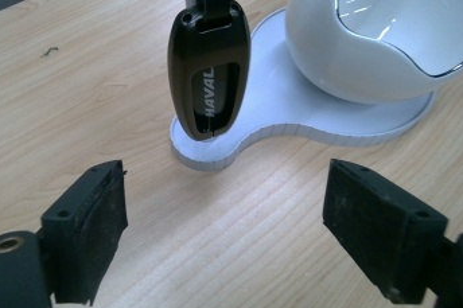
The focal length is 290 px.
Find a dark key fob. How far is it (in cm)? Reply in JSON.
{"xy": [210, 42], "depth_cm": 12.9}
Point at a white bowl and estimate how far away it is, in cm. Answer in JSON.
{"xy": [378, 50], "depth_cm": 17.2}
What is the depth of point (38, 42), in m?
0.30
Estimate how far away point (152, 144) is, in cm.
24.5
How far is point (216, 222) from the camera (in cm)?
21.3
